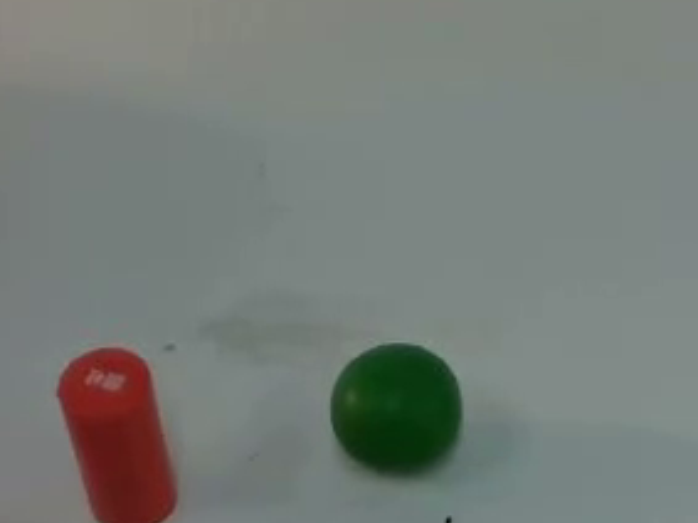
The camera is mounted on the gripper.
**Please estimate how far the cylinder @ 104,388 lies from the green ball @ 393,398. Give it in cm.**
roughly 9 centimeters

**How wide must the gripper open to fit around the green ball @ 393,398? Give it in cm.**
roughly 4 centimeters

